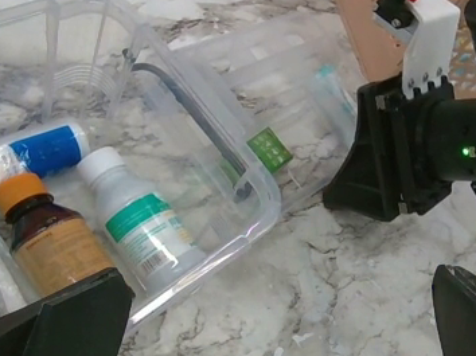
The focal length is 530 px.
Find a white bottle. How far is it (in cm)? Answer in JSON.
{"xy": [148, 235], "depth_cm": 32.2}
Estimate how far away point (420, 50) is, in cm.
34.9
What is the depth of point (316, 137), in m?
0.483
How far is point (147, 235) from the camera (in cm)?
32.2
